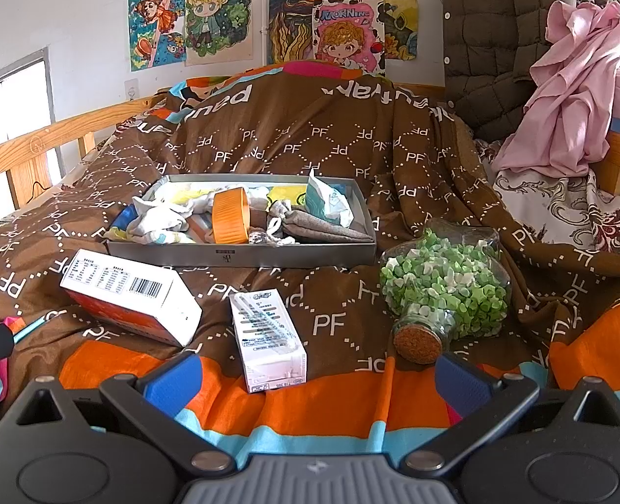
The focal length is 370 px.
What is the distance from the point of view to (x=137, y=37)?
112.8 cm

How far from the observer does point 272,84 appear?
0.817 metres

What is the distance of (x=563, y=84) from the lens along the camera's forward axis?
18.28 inches

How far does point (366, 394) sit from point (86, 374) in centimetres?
24.1

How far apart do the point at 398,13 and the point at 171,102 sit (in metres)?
0.818

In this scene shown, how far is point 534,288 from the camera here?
1.117ft

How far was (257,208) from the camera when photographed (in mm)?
487

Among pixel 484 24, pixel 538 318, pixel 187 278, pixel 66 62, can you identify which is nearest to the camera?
pixel 538 318

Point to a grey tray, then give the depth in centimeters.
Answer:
(240,258), 43.4 centimeters

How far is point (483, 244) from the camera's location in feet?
1.199

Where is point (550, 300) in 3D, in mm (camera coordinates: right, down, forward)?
(232, 44, 293)

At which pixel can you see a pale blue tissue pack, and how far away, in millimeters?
[329, 206], 465 millimeters

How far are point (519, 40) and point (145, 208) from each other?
84.2cm

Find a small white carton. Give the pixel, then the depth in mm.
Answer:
(270, 339), 306 mm

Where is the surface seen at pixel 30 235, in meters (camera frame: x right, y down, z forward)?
(-0.353, -0.025, 0.360)

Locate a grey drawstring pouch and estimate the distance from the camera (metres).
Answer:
(314, 225), 0.445 metres

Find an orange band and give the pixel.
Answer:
(229, 216)

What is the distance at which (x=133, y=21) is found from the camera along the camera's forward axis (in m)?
1.094

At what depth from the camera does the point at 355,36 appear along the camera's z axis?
42.97 inches

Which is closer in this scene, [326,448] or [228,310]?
[326,448]

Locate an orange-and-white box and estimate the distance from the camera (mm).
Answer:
[132,294], 287 mm

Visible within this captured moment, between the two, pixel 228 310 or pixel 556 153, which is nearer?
pixel 228 310

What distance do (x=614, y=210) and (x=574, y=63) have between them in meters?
0.303
